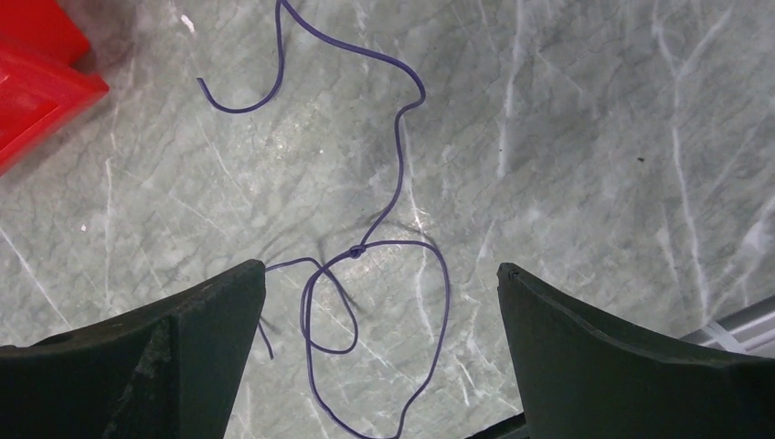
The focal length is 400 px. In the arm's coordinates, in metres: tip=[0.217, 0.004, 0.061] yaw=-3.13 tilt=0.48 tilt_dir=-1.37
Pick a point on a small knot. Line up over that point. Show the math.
Small knot: pixel (359, 249)
Where the gripper would land: (394, 212)
Offset right in the image ≈ -0.018 m
Offset up in the image ≈ -0.022 m
Image right, in the arm's axes = (cos(yaw), sin(yaw)) = (cos(-3.13), sin(-3.13)) = (-1.000, -0.012)
Image up, in the arm's axes = (-sin(yaw), cos(yaw)) = (0.012, -1.000)
Move = offset right × image right + offset up × image up = -0.018 × (-1.000, -0.012) + (-0.022) × (0.012, -1.000) = (0.018, 0.022) m
Target = tip + move = (0.217, 0.004) + (0.018, 0.022) = (0.235, 0.026) m
Length of the move = √(0.018² + 0.022²) = 0.028 m
Lined up before moving (within 0.02 m)? 0.028 ≥ 0.02, so no
